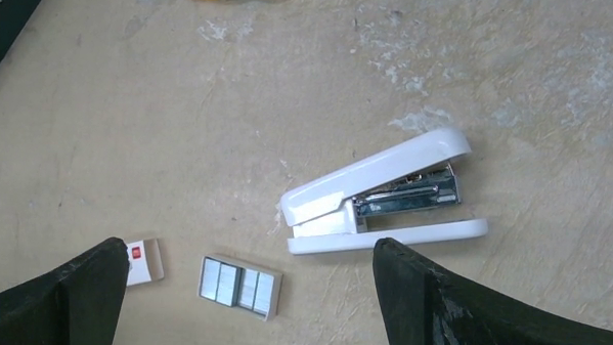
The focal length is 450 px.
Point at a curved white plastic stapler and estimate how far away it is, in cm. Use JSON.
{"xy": [401, 180], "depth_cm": 22.7}
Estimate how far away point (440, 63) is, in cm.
23.7
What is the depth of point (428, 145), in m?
0.21
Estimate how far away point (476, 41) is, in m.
0.23
